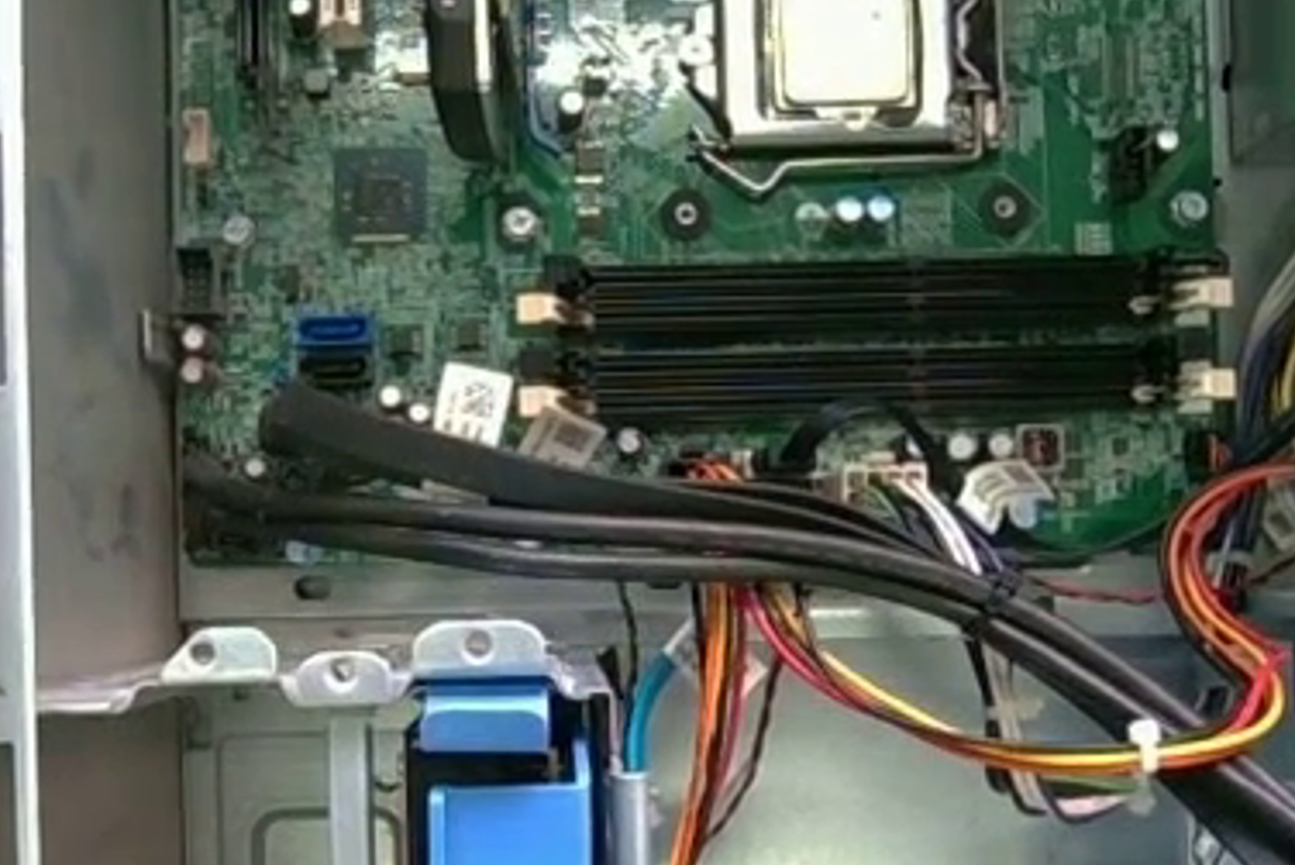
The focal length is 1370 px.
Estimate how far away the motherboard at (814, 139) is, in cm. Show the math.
Real size: about 24.6 cm
Edges: (177, 139), (1214, 139)
Size in pixels = 1214 - 177 = 1037 px
Depth = focal length * real size / size in pixels = 1370 * 24.6 / 1037 = 32.5 cm
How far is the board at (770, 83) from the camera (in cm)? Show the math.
Real size: about 24.6 cm
Edges: (173, 104), (1206, 69)
Size in pixels = sqrt((1206 - 173)^2 + (104 - 69)^2) = 1034 px
Depth = focal length * real size / size in pixels = 1370 * 24.6 / 1034 = 32.6 cm
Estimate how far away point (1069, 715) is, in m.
0.265
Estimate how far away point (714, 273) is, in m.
0.314
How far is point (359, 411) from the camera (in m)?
0.256
